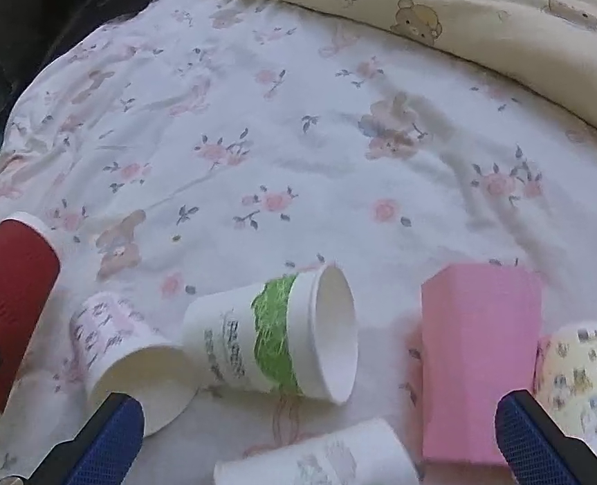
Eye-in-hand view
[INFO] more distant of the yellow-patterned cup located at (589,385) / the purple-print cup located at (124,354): purple-print cup
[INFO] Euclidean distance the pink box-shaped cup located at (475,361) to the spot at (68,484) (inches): 6.6
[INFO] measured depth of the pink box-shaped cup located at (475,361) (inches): 6.9
